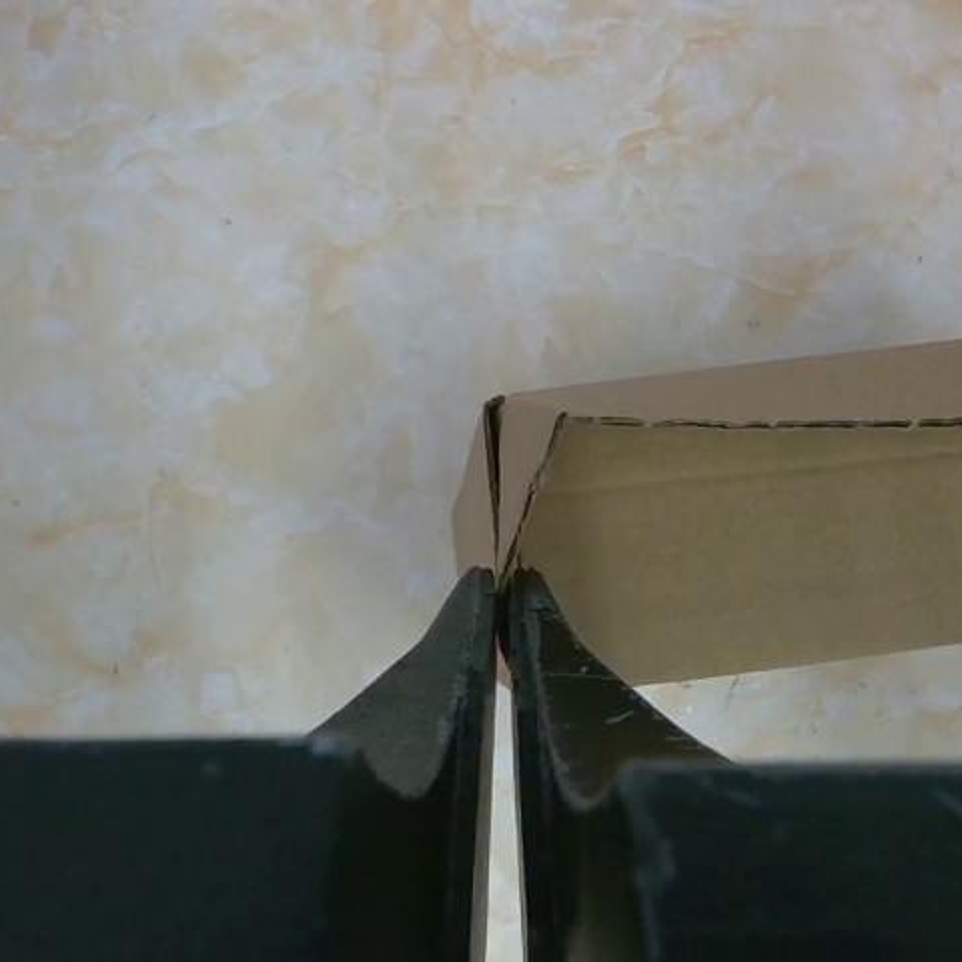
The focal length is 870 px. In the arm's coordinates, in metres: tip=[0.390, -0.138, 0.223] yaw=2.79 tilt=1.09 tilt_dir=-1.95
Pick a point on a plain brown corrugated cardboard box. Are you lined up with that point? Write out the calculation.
Plain brown corrugated cardboard box: at (716, 482)
Spot straight below the gripper: (474, 638)
Gap right in the picture ≈ 0.058 m
Gap up in the picture ≈ 0.035 m
Picture right, in the arm's axes = (cos(yaw), sin(yaw)) = (cos(2.79), sin(2.79)) = (-0.939, 0.344)
Picture up, in the arm's axes = (-sin(yaw), cos(yaw)) = (-0.344, -0.939)
Move = gap right × picture right + gap up × picture up = 0.058 × (-0.939, 0.344) + 0.035 × (-0.344, -0.939) = (-0.067, -0.013) m
Goal = tip + move = (0.390, -0.138) + (-0.067, -0.013) = (0.323, -0.151) m
Length of the move = √((-0.067)² + (-0.013)²) = 0.068 m
Lined up (within 0.02 m)? 0.068 ≥ 0.02, so no
